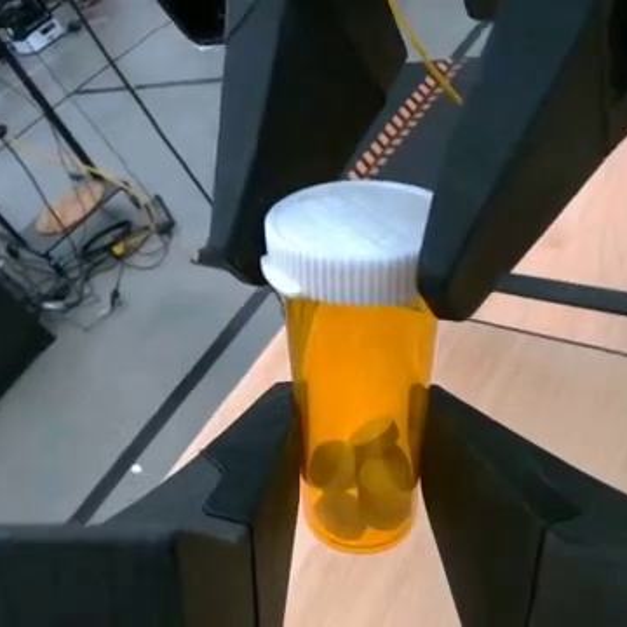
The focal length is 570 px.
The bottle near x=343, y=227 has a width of 0.020 metres.
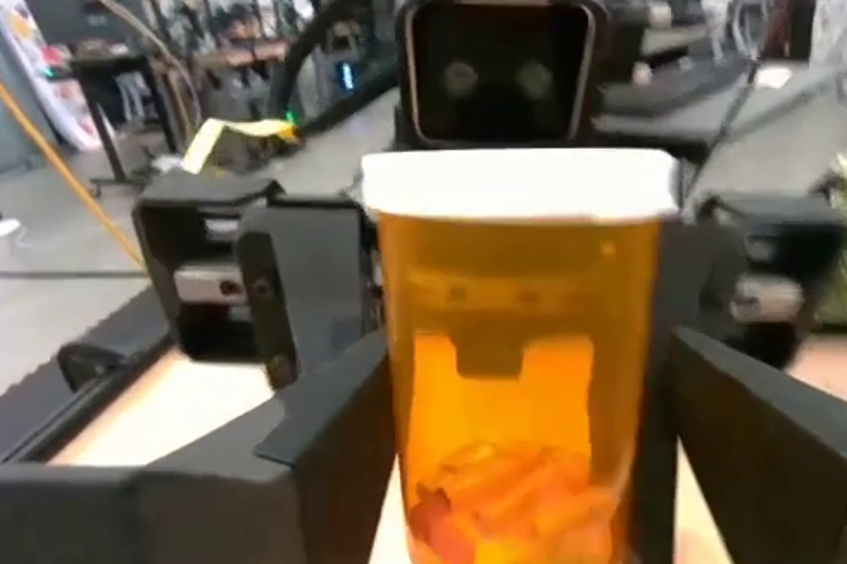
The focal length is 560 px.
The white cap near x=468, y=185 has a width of 0.010 metres.
